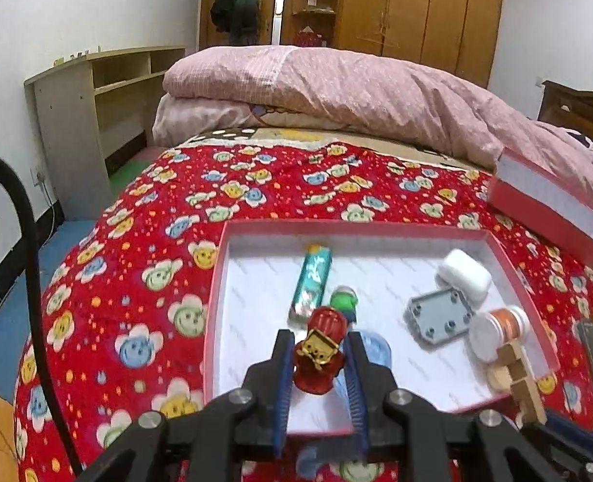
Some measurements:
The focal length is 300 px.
<question>Along the viewing direction, how far away is the spot at pixel [223, 235]? No need to be exact.</question>
<answer>~25 centimeters</answer>
<question>How distant is the spot at pixel [334, 155] from the spot at pixel [223, 235]? No need to be exact.</question>
<answer>~31 centimeters</answer>
<question>distance camera the spot at pixel [169, 47]
No need to be exact.</question>
<answer>~136 centimeters</answer>
<question>Give the depth of the spot at pixel [334, 155] relative to the camera. No need to be exact.</question>
<answer>~50 centimeters</answer>
<question>By how much does the camera's distance to the spot at pixel [194, 45] exceed its distance to the spot at pixel [399, 183]? No need to be exact.</question>
<answer>~216 centimeters</answer>
